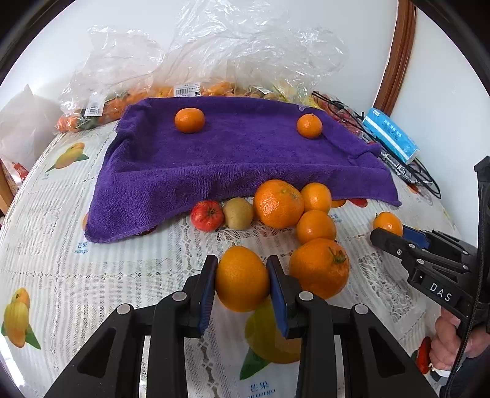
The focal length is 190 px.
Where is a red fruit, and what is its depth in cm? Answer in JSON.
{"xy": [207, 215], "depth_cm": 13.6}
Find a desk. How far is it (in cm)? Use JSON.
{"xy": [92, 275], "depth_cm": 10.4}
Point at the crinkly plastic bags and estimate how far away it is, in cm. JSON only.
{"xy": [214, 61], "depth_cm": 25.5}
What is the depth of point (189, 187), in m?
0.14
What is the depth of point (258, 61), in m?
0.26
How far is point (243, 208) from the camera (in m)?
0.14
